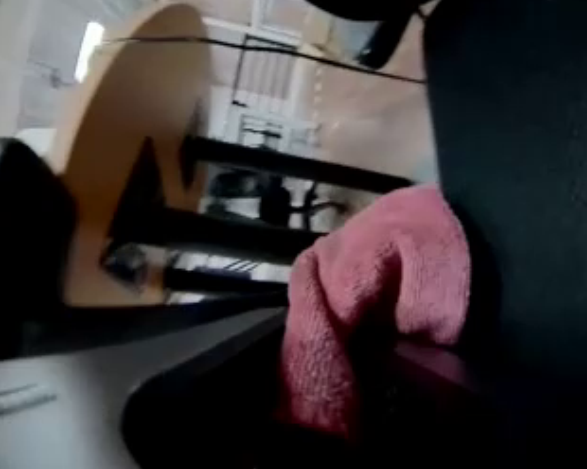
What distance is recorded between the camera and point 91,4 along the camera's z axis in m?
2.41

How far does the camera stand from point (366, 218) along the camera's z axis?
111 millimetres

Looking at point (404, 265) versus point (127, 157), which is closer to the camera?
point (404, 265)

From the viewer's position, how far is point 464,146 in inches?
4.69

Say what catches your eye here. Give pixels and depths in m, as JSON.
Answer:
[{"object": "bunched cloth", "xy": [370, 275], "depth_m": 0.099}]

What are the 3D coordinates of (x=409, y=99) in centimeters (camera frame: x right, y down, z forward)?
(43.7, -49.6, 93.2)

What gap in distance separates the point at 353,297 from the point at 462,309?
0.147 ft

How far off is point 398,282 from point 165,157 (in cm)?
56.8

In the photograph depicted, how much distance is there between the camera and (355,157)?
1.44 m

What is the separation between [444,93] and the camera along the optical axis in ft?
0.42

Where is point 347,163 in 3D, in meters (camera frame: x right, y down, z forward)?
(0.301, -0.392, 1.537)

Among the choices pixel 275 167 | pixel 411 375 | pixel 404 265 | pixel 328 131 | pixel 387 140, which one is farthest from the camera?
pixel 328 131

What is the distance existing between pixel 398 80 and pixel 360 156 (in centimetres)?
43.3

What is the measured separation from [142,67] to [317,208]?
4.172 ft

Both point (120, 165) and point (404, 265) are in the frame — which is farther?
point (120, 165)

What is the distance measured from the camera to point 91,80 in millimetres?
243

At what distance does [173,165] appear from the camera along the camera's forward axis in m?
0.62

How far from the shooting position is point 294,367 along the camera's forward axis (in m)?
0.09
